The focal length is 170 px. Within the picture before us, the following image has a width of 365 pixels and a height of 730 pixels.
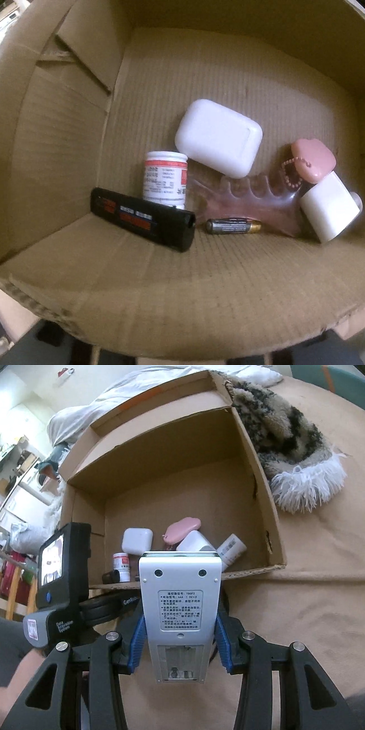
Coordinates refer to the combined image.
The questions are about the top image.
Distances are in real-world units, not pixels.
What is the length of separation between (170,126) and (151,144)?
0.060 ft

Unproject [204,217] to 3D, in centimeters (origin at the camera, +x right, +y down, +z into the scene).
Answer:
(1.5, 2.4, 11.4)

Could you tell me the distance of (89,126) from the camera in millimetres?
97

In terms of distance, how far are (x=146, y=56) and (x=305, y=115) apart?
14.7 cm

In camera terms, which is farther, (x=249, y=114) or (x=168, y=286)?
(x=249, y=114)

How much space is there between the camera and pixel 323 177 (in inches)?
3.78

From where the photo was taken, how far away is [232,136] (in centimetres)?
10.2

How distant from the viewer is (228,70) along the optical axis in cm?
11.6

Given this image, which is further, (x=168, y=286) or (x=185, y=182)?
(x=185, y=182)

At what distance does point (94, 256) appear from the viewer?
0.200ft

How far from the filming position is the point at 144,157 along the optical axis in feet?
0.390

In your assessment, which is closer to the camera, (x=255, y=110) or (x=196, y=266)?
(x=196, y=266)

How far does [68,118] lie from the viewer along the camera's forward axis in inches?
2.91

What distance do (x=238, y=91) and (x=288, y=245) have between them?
11.9 centimetres

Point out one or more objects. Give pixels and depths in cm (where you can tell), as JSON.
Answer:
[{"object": "white cube-shaped plug", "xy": [329, 215]}, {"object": "single battery", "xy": [232, 226], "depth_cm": 11.0}, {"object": "white rounded case", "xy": [218, 138], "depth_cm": 10.2}, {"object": "pink clam-shaped pouch", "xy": [314, 160], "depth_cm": 9.6}, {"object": "red band", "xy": [165, 164]}]

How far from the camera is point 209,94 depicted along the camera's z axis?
118 mm

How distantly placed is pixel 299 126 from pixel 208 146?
9.0 centimetres

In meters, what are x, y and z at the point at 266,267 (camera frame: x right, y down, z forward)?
(0.040, 0.040, 0.068)
